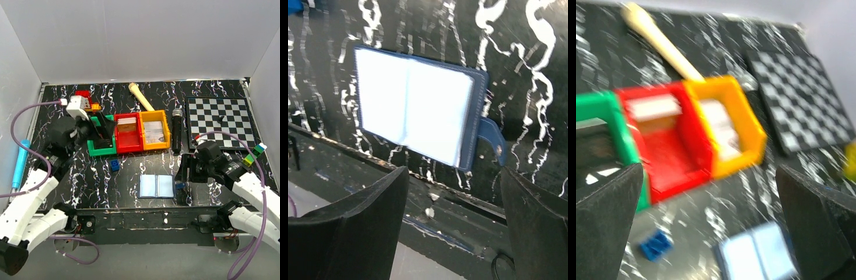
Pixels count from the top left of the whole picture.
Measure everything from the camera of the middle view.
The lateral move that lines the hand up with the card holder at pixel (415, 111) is 4.1cm to the left.
